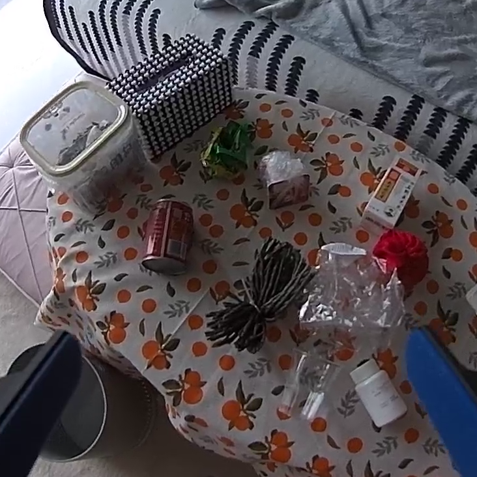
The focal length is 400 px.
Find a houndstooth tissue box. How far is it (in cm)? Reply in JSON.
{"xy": [179, 97], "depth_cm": 59.0}
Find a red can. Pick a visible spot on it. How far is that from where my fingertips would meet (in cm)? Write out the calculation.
Where the fingertips would meet: pixel (242, 326), depth ≈ 13.1 cm
Red can: pixel (167, 236), depth ≈ 52.1 cm
Ahead = object depth - fingertip depth = 52.1 - 13.1 = 39.0 cm
Right of the fingertips ≈ -9.8 cm
Down from the fingertips ≈ -1.6 cm
Total distance = sqrt(ahead^2 + right^2 + down^2) = sqrt(39.0^2 + (-9.8)^2 + (-1.6)^2) = 40.2 cm
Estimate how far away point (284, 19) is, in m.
0.74
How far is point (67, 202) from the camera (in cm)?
62.7
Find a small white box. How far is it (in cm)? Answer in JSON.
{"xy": [391, 193], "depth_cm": 54.7}
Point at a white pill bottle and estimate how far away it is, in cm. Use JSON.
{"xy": [378, 393], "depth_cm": 43.2}
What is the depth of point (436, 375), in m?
0.10
